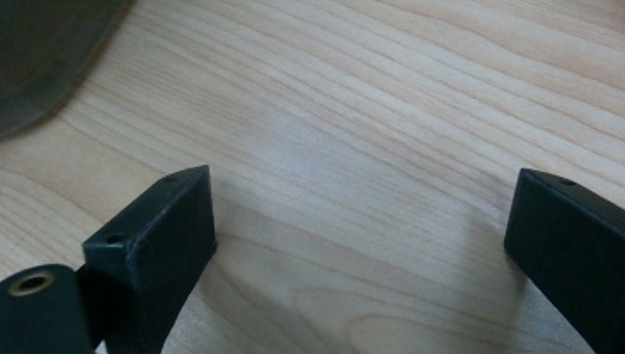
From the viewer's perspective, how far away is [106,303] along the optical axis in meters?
0.06

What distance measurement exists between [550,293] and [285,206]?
6.7 cm

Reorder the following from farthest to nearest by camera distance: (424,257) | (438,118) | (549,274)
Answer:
(438,118) > (424,257) > (549,274)

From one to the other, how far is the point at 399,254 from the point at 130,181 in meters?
0.08

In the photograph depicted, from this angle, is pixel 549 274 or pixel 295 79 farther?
pixel 295 79

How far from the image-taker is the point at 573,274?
0.225ft

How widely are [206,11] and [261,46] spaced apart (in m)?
0.03

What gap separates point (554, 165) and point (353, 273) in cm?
7.0

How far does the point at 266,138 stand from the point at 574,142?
97mm

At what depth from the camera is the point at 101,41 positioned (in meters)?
0.14

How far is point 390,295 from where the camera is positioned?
95mm

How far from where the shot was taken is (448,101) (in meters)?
0.12

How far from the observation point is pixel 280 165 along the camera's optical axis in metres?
0.11

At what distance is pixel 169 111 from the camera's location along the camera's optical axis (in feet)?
0.41

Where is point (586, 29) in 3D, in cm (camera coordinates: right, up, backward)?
(10.4, 5.6, -13.6)

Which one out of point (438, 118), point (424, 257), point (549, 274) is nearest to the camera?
point (549, 274)

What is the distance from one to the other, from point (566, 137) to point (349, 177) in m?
0.07

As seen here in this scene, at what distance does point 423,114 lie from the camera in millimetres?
120

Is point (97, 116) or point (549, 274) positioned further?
point (97, 116)

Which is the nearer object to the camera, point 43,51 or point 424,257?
point 424,257

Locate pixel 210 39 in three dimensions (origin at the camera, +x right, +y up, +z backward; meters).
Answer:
(-0.038, 0.051, -0.138)

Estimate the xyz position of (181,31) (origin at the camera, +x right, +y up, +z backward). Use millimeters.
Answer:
(-50, 55, -141)

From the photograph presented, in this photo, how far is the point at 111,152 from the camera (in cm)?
11.7
